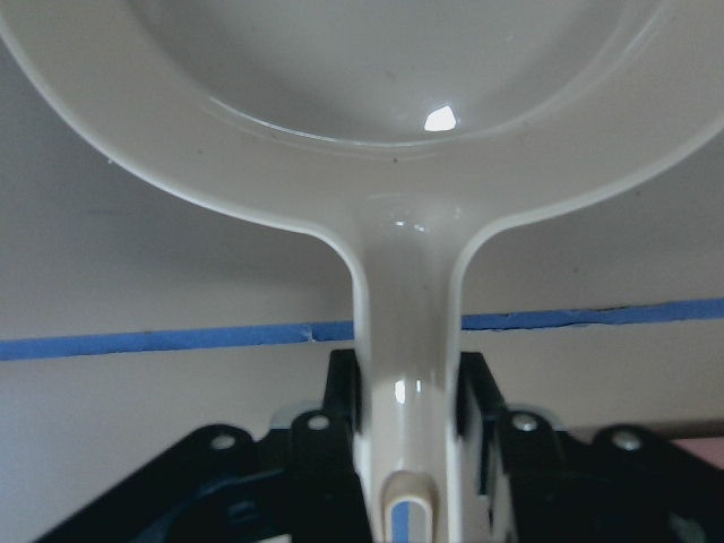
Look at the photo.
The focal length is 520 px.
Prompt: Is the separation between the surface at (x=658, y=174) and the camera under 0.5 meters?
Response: yes

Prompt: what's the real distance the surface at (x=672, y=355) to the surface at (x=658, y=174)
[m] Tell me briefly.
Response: ~0.085 meters

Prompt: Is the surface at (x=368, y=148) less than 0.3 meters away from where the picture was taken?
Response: yes

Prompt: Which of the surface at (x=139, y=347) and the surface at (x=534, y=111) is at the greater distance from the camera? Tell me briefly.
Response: The surface at (x=139, y=347) is the farther one.

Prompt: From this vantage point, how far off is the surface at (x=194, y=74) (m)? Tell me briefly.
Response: 0.180 meters, roughly.

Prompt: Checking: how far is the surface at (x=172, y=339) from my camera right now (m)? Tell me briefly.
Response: The camera is 0.220 meters from the surface at (x=172, y=339).

